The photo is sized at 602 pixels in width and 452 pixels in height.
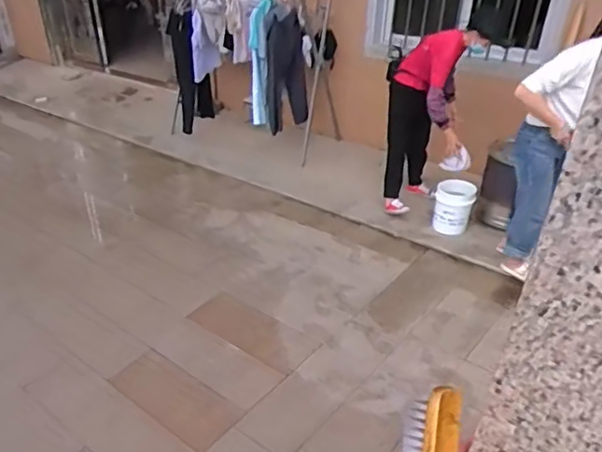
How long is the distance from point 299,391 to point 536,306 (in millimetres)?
2251

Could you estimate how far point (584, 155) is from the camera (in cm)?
31.6

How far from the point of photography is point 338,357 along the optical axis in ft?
8.752

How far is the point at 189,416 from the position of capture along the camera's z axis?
2.367 metres

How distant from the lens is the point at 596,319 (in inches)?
13.56

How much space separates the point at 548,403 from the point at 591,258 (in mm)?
118

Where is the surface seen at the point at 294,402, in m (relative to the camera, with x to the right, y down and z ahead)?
(-0.038, 0.821, 2.441)

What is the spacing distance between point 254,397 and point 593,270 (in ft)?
7.503

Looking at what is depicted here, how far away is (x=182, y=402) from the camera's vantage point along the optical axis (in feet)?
8.024

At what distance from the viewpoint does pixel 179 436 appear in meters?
2.280

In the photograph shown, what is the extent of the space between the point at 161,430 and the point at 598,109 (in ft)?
7.843

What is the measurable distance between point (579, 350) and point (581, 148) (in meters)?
0.130

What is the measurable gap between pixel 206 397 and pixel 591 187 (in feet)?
7.785

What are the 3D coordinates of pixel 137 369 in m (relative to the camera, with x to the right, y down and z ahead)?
(-0.853, 0.740, 2.637)

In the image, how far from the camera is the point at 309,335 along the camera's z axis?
2.817 m

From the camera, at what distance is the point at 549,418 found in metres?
0.392

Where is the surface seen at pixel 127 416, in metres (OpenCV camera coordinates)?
(-0.837, 0.909, 2.410)

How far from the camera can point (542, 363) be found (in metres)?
0.378
